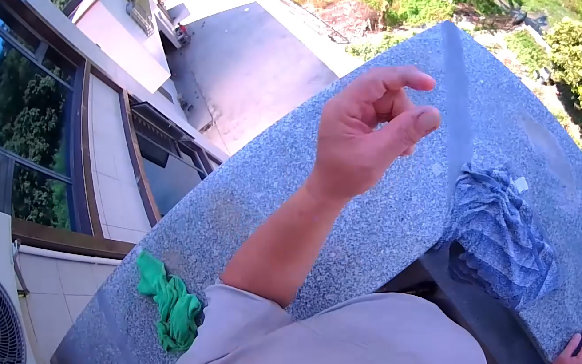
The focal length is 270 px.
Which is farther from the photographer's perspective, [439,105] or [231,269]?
[439,105]

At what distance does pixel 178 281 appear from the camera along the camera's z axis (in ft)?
1.828

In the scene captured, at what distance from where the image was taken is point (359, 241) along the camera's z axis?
1.588ft

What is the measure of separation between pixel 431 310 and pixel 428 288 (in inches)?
37.95

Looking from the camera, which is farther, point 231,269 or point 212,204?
point 212,204

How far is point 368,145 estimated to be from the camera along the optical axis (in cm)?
20.3

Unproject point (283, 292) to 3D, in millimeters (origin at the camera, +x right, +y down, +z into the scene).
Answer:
(-14, 145, 342)

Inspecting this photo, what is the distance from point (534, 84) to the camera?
556.8 centimetres

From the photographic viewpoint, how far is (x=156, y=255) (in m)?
0.606

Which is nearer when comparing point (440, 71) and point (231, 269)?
point (231, 269)

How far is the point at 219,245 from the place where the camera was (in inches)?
22.06

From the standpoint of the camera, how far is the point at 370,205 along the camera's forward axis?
1.633 feet

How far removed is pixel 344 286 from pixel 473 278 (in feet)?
0.937

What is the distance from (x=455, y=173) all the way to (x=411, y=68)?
1.213ft

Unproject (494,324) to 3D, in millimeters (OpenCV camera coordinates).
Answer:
(928, 673, 883)

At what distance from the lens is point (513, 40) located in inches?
234.35

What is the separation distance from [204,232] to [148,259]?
0.630ft

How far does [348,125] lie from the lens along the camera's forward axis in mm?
209

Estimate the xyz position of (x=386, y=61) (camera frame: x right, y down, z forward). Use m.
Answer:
(0.214, -0.293, 0.578)

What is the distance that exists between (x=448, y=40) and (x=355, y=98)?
1.878ft

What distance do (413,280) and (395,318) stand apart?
1002 mm
